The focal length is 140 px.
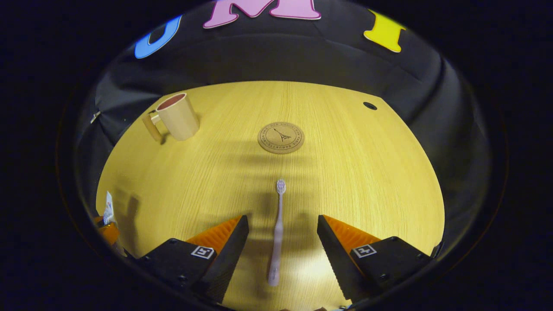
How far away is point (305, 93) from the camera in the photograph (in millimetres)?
410

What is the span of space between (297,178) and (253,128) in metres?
0.158

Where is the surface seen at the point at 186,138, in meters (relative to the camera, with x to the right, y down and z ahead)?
(-0.206, -0.055, 0.263)

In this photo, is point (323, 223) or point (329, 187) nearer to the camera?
point (323, 223)

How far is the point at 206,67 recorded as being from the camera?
373 millimetres

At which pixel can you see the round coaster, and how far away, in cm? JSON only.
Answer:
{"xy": [281, 138], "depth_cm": 27.2}

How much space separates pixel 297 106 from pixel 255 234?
35.3 cm

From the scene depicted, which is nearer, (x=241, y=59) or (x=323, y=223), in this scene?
(x=323, y=223)

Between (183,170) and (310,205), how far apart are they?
0.232 m

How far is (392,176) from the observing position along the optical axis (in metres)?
0.208

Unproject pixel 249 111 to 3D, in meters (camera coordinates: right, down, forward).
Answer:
(-0.072, -0.141, 0.335)

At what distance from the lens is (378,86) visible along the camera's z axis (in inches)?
14.93

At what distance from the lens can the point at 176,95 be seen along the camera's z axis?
0.688ft

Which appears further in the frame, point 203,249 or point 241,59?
point 241,59

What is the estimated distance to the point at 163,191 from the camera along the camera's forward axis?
187 mm

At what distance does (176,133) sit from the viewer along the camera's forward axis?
0.781ft

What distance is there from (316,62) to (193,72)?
492mm

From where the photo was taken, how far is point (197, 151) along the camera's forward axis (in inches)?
9.71

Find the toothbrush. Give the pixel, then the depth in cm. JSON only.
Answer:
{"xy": [277, 228], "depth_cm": 15.9}
